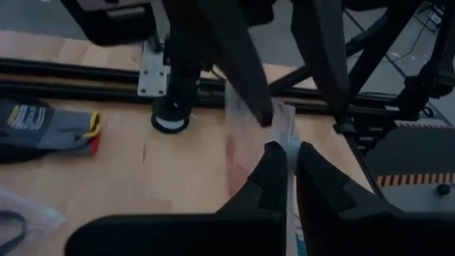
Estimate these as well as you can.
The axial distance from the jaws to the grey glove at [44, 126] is 27 cm.
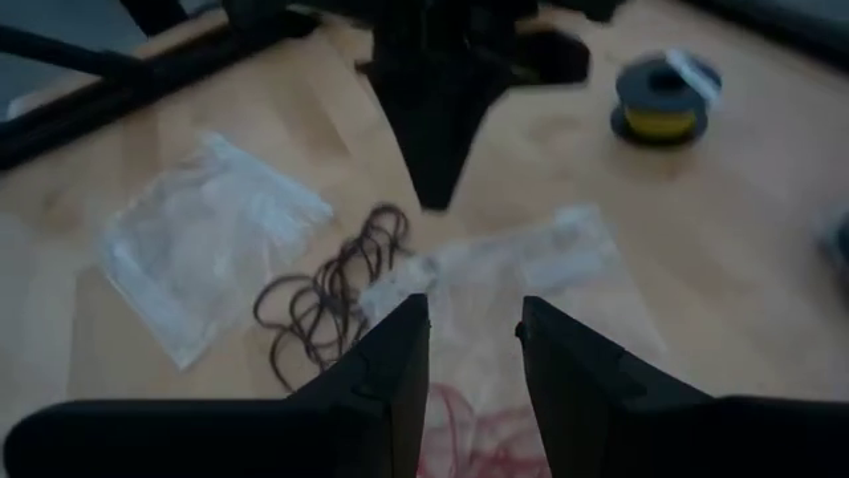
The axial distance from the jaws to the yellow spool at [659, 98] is 22 cm.
